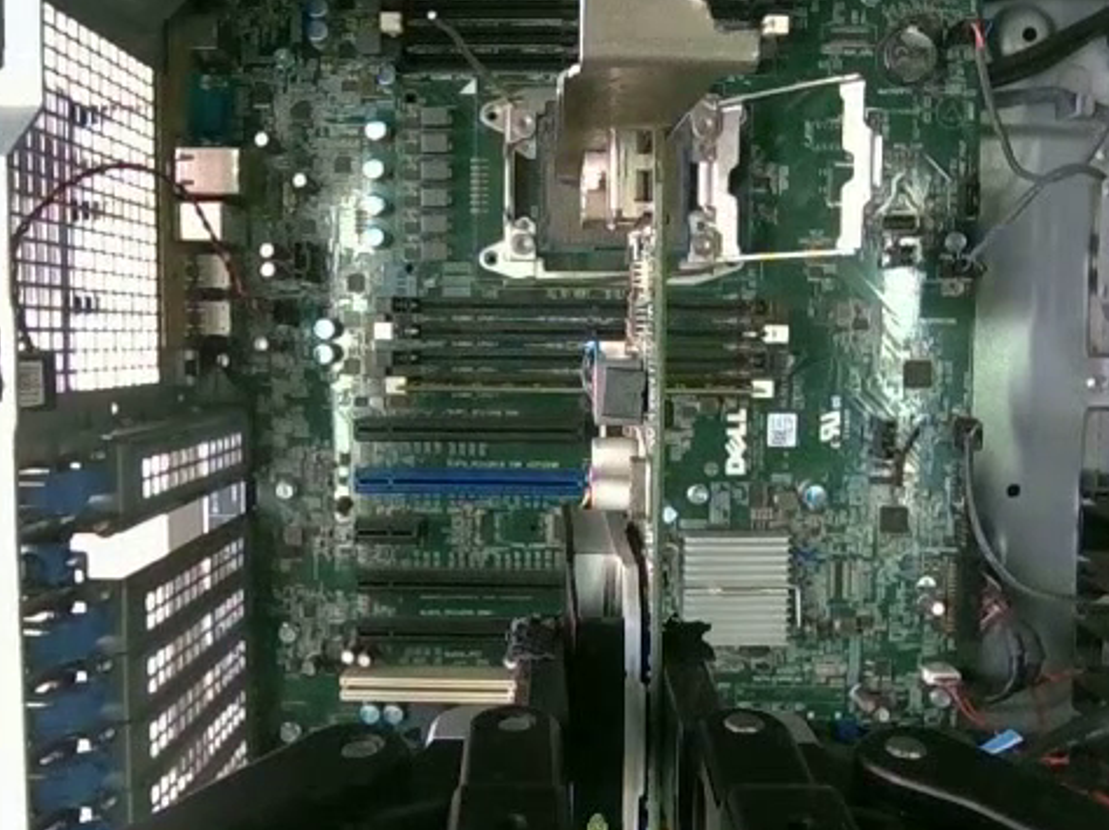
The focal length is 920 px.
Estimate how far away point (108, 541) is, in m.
0.26
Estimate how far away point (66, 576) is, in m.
0.26
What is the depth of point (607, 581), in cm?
14.8
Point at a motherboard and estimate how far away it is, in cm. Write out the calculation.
Location: (572, 263)
Edges: (196, 350), (970, 328)
Size in pixels = sqrt((970 - 196)**2 + (350 - 328)**2) = 774 px
Real size ~ 30.0 cm
Depth = focal length * real size / size in pixels = 920 * 30.0 / 774 = 35.7 cm
